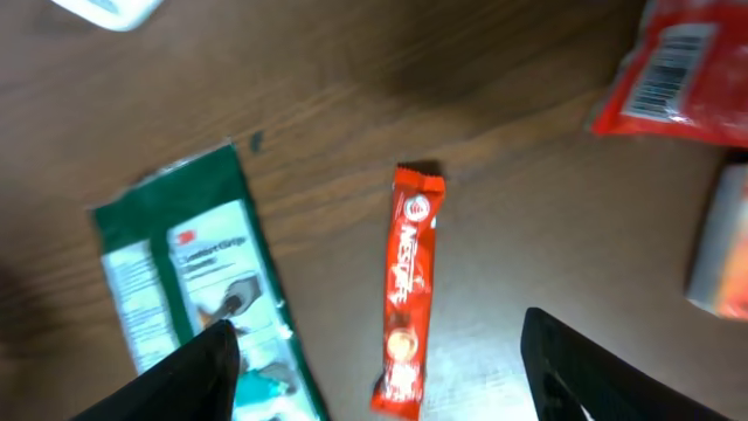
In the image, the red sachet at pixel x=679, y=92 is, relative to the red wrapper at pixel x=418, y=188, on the right.
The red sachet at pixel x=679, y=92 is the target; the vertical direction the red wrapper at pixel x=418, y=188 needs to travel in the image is up.
